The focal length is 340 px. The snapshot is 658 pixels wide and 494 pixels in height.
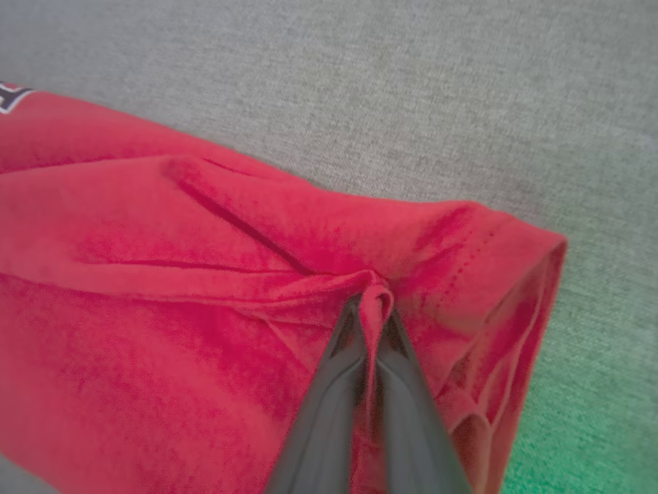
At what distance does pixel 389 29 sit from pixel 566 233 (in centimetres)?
10.0

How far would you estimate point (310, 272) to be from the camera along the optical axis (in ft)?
0.36

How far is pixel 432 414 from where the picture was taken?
6.1cm

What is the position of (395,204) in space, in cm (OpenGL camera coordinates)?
(2.0, 1.3, -10.0)

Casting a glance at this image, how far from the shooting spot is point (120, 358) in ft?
0.40

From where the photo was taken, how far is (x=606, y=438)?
0.249 ft

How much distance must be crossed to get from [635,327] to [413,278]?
5.9 cm

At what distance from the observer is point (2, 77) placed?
20.4 cm

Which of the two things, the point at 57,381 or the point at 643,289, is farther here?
the point at 57,381

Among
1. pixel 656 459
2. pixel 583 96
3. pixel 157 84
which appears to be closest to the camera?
pixel 656 459

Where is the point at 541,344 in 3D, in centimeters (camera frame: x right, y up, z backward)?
(5.7, -2.6, -8.5)

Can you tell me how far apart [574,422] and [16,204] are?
0.21 metres

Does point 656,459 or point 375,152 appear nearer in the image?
point 656,459

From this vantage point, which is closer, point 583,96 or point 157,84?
point 583,96

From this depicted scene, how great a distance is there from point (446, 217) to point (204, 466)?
0.10 metres

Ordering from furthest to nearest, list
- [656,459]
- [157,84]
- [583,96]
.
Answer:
[157,84], [583,96], [656,459]

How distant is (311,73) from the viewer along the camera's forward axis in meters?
0.13

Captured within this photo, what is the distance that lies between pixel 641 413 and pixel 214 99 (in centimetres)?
17.5

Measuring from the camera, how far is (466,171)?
0.10 meters

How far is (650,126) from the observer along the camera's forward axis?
9.1 centimetres

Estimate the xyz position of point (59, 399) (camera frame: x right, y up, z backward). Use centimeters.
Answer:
(-9.1, -5.2, -12.1)

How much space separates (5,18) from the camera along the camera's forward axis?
230 millimetres

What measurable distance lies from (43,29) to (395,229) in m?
0.25
